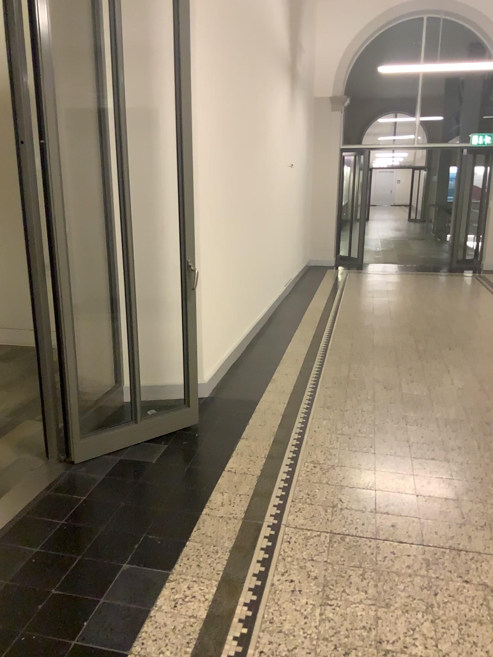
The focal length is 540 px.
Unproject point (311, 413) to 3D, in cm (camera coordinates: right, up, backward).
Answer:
(44, -63, -371)

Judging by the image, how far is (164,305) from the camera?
3709 millimetres

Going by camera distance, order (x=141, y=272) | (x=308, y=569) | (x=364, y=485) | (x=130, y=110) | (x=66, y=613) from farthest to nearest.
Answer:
(x=141, y=272), (x=130, y=110), (x=364, y=485), (x=308, y=569), (x=66, y=613)

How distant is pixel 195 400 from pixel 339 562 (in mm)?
1500

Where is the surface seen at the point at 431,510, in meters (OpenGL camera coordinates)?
(0.89, -0.90, -2.59)

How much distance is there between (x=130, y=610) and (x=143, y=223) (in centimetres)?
237

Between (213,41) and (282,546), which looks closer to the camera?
(282,546)

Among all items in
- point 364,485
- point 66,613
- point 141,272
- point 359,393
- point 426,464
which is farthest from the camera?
point 359,393

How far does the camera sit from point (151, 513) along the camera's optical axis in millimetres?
2547

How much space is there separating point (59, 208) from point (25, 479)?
1.41m

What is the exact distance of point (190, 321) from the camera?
3.32 meters

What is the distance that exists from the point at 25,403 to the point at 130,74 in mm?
2294

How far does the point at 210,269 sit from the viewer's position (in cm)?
407

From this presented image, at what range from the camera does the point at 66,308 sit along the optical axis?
2791 mm

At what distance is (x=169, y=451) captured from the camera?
124 inches

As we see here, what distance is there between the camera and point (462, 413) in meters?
3.70

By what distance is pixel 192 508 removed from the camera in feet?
8.53

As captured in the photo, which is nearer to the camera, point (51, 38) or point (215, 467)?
point (51, 38)

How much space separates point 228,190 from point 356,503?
8.76 ft

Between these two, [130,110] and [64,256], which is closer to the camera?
[64,256]

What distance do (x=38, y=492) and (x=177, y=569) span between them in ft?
3.03

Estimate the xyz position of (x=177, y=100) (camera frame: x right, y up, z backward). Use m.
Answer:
(-0.37, 1.21, -2.98)

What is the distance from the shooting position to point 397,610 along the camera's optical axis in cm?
199
